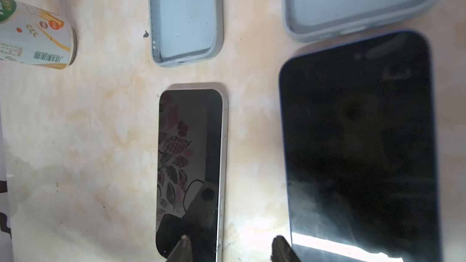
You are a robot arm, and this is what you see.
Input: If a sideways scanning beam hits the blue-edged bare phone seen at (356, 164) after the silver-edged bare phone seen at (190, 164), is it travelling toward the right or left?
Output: right
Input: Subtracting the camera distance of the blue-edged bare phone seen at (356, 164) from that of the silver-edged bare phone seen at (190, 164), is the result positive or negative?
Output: positive
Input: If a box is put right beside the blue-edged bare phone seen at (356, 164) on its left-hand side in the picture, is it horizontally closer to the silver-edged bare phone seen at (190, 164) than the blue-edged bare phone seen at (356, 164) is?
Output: yes
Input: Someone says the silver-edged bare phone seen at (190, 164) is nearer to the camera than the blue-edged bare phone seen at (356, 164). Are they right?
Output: no
